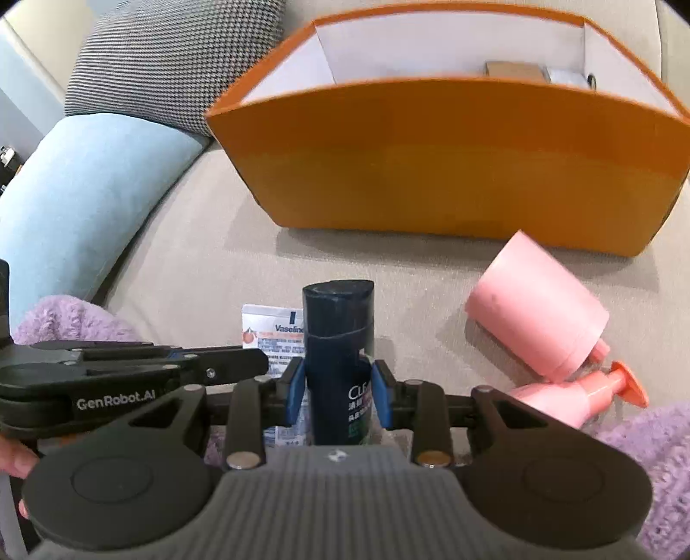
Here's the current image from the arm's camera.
please estimate depth for the surface at (424,159)
Answer in centimetres. Roughly is fine. 17 centimeters
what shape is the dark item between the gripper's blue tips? upright cylinder
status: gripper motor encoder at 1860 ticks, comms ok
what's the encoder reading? 1860 ticks
In terms of distance from the camera, does the surface at (211,66) exceed the spot near (539,306)? True or false? true
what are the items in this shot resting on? They're on a beige upholstered sofa.
whats closer to the camera the beige sofa seat near (194,258) or the Vaseline sachet near (269,329) the Vaseline sachet
Say which is more distant from the camera: the surface at (564,285) or the orange box near (453,172). the orange box near (453,172)
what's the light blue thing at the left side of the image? It's a light blue cushion.
